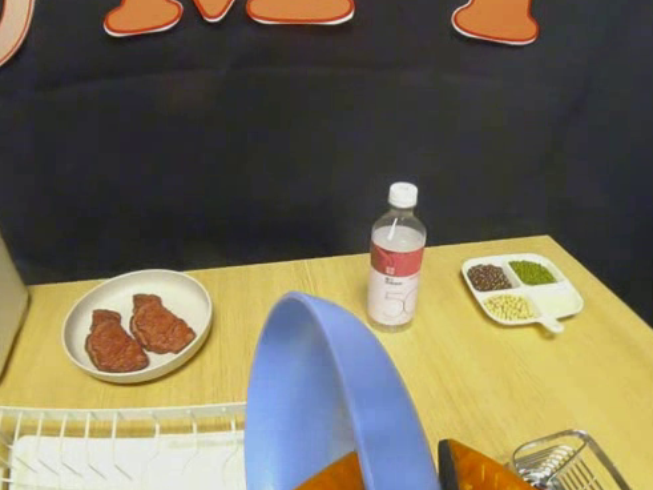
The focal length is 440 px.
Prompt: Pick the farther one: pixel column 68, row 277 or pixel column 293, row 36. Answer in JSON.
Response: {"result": "pixel column 68, row 277"}

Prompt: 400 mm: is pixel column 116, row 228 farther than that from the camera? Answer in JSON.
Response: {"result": true}

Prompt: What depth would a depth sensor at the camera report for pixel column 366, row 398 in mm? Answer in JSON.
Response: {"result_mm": 113}

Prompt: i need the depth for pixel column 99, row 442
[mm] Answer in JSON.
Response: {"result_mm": 330}

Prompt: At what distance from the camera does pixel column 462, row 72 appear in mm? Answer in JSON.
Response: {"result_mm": 585}

